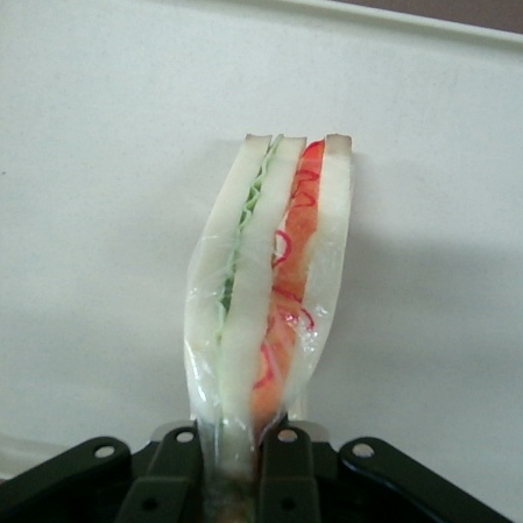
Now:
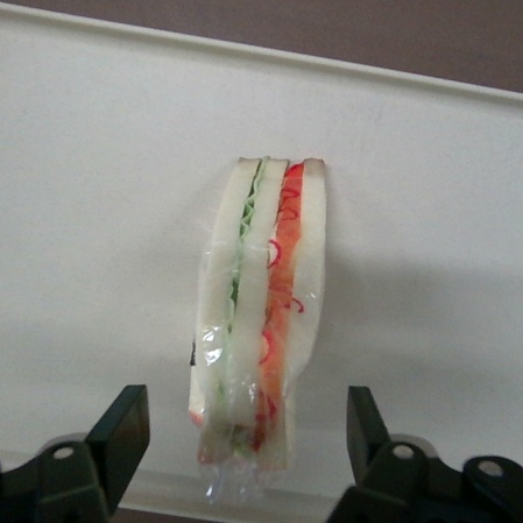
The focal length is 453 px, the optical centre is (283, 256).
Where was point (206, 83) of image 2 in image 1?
[259, 43]
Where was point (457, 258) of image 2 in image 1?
out of view
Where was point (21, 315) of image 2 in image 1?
[54, 300]
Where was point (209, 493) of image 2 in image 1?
hidden
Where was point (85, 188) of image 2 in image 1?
[123, 162]
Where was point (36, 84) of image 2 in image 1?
[69, 45]
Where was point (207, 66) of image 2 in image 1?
[261, 24]
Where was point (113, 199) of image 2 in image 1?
[154, 175]
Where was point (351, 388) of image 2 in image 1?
on the gripper
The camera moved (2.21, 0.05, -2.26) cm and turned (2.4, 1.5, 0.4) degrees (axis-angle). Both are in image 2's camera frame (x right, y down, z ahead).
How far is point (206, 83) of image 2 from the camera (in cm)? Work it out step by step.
Same point in image 1: (259, 43)
Lens distortion: small
Without the rotation = (259, 43) rotated by (-2.4, -1.5, -0.4) degrees = (246, 66)
Parallax in x = 246 - 206 = 40 px
Pixels from centre = 246 - 283 = -37 px
Depth = (focal length * move right - pixels from centre * move ahead) / parallax = (453 * 2.21 - (-37) * (-2.26)) / 40 = (1001.13 - 83.62) / 40 = 917.51 / 40 = 22.9 cm
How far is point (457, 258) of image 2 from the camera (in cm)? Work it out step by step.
Same point in image 1: out of view, so can't triangulate
Depth ≈ 24.2 cm
